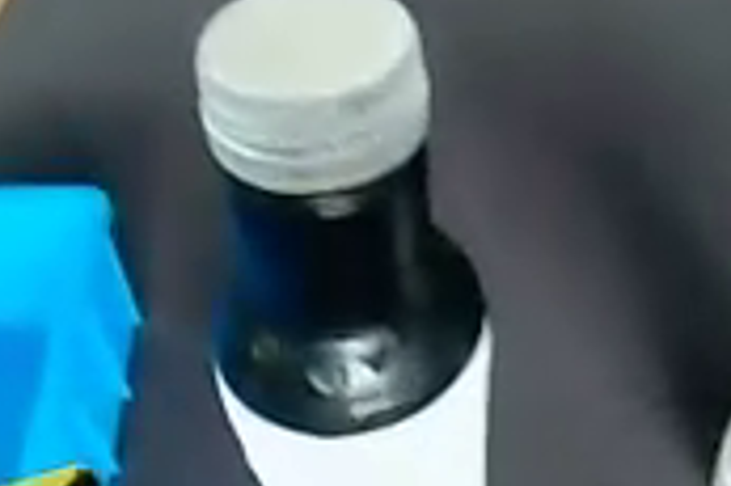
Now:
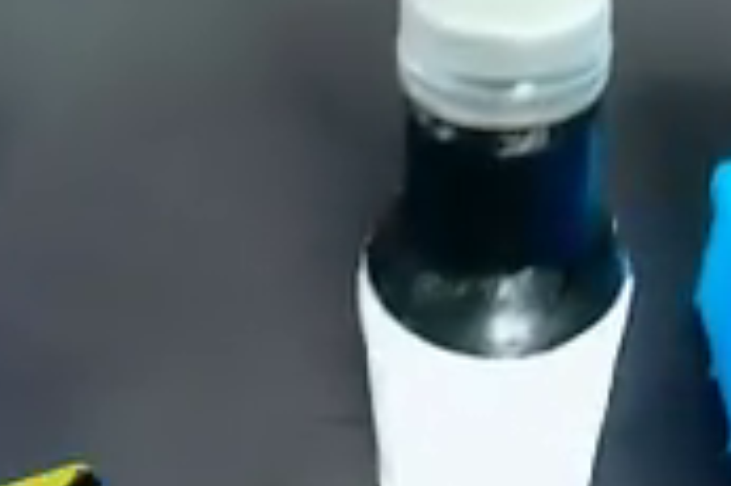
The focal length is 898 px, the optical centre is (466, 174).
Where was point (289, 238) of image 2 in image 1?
[514, 235]
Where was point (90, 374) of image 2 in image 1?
hidden
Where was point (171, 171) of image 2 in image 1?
hidden
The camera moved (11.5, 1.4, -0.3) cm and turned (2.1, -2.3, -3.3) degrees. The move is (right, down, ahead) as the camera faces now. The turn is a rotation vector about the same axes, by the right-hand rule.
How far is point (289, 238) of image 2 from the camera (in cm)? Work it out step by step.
Match in image 1: (514, 235)
Lens distortion: small
Corrected for the turn = (514, 235) rotated by (-2.1, 2.3, 3.3) degrees = (546, 272)
Shift in x = 546 − 289 = 257 px
Pixels from centre = 546 − 466 = 80 px
Depth = (focal length × move right − pixels from centre × move ahead) ÷ shift = (898 × 11.5 − 80 × (-0.3)) ÷ 257 = (10327 − (-24)) ÷ 257 = 10351 ÷ 257 = 40.3 cm
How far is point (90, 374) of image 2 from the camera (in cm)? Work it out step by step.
Match in image 1: hidden, so can't triangulate
Depth by eye ≈ 33.3 cm
